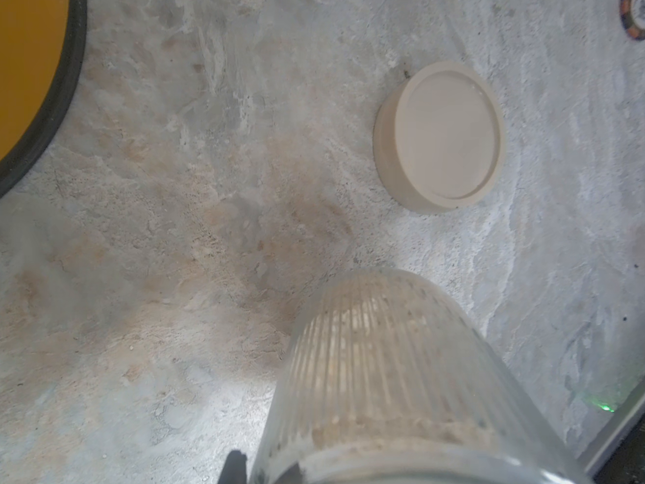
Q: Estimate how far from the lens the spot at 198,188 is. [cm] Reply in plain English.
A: 16.6cm or so.
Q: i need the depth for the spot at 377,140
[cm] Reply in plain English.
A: Depth: 20.9cm.
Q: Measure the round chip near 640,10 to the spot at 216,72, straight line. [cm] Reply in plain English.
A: Roughly 33.9cm.
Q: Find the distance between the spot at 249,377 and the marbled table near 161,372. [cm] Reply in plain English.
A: approx 4.7cm
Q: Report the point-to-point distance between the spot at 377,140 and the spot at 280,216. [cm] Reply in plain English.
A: roughly 7.4cm
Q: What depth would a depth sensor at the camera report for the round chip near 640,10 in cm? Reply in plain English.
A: Around 32.1cm.
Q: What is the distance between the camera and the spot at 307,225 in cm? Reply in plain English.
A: 19.1cm from the camera.
